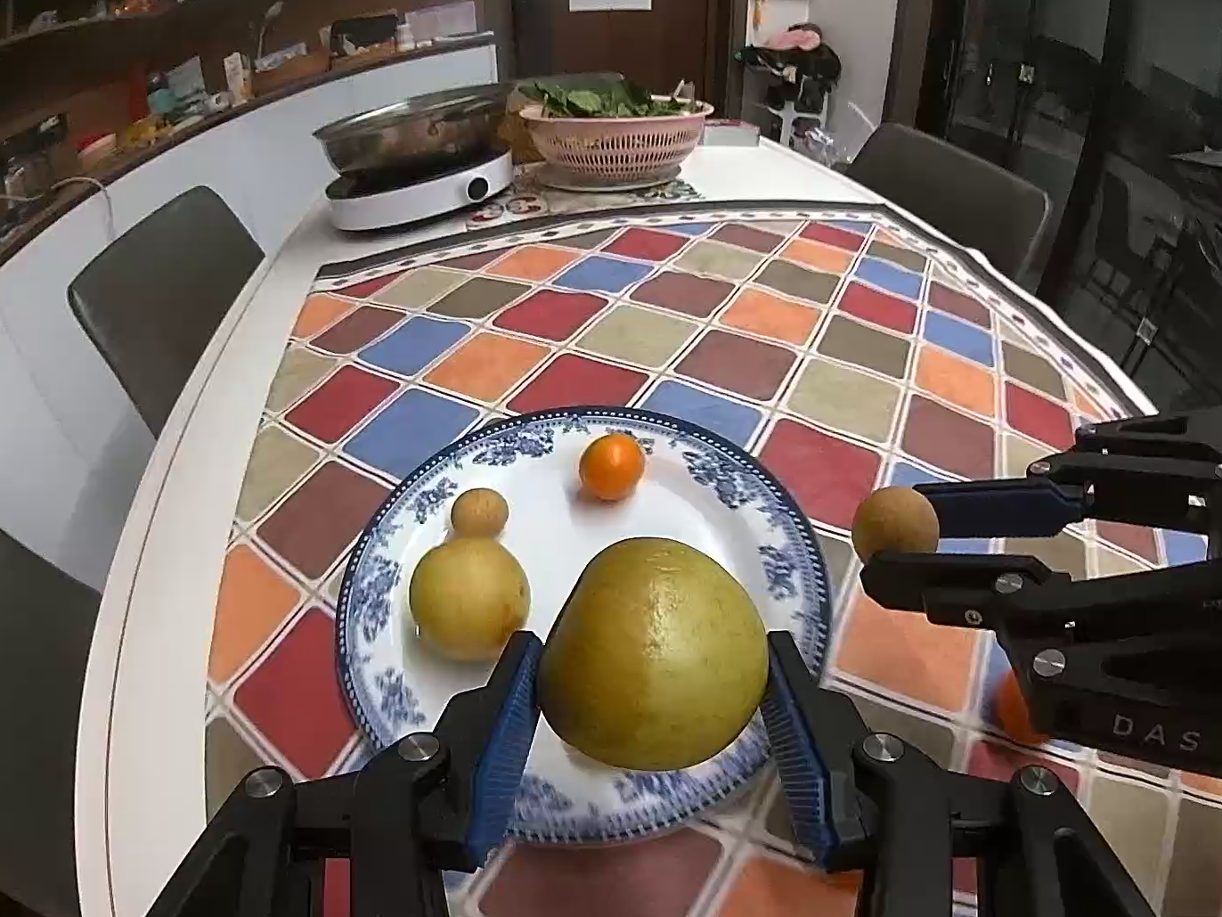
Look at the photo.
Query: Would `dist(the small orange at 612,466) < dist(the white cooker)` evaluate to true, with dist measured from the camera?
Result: Yes
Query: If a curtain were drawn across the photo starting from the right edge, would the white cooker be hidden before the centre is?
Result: No
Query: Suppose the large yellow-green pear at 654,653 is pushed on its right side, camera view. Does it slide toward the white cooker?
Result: Yes
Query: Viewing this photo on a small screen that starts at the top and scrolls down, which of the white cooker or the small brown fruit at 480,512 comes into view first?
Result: The white cooker
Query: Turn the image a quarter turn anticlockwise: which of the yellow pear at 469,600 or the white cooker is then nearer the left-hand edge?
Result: The white cooker
